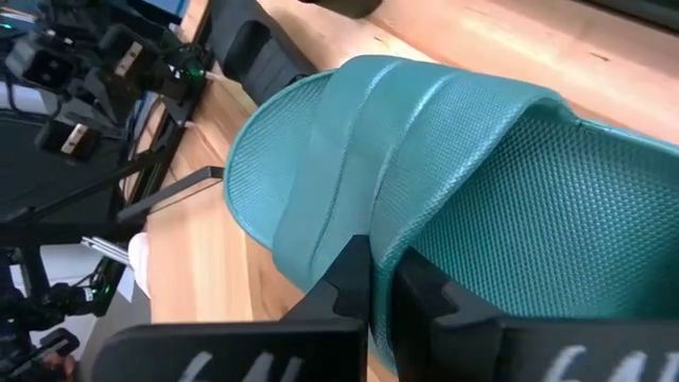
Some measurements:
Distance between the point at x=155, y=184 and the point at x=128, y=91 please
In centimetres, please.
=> I'd say 34.5cm.
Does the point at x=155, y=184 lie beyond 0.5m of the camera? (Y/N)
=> Y.
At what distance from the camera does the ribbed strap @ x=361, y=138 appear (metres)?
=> Somewhere near 0.117m.
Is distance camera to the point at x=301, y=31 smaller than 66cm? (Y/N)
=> Y.
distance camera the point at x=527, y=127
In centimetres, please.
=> It's about 11.2cm away.
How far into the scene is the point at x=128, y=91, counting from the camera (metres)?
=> Roughly 0.437m.
